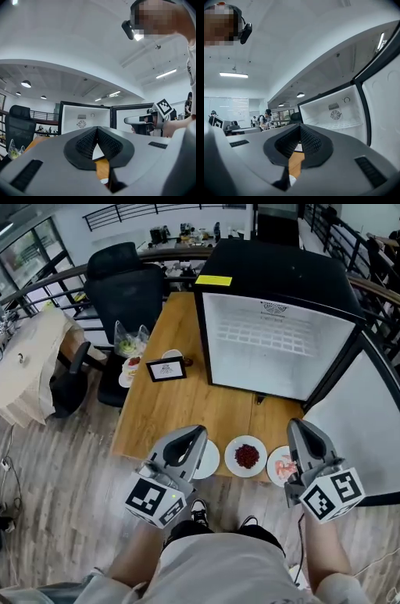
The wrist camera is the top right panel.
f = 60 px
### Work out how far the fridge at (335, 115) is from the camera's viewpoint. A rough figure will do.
44 centimeters

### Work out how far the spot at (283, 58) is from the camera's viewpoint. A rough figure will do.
213 centimeters

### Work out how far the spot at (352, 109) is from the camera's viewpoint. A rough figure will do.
35 centimeters

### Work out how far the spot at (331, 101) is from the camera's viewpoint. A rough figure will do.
45 centimeters

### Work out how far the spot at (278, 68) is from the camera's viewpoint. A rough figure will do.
236 centimeters

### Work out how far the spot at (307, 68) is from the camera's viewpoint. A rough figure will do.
139 centimeters

